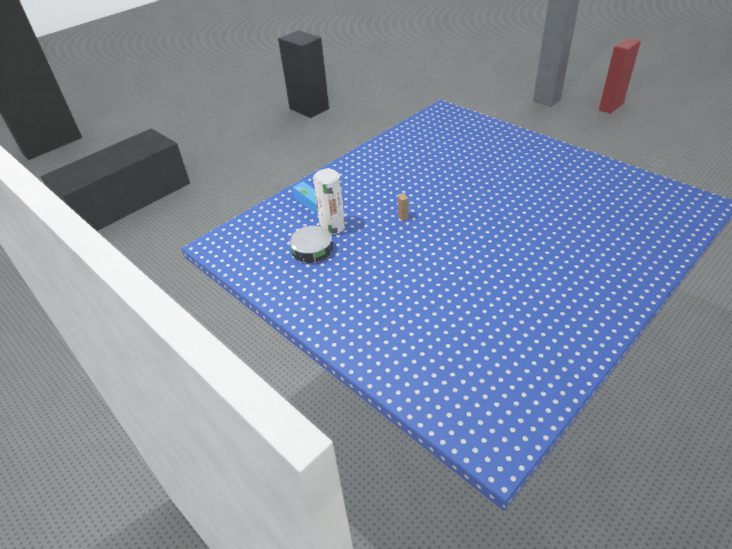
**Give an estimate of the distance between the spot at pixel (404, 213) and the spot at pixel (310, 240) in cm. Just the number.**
21.4

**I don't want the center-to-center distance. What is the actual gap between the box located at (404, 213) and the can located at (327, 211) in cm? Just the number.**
11.8

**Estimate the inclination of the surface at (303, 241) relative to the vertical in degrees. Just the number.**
90

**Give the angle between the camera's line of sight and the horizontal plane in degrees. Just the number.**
43

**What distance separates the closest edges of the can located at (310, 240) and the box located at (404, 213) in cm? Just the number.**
16.2

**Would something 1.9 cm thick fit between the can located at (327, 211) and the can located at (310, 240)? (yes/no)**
no

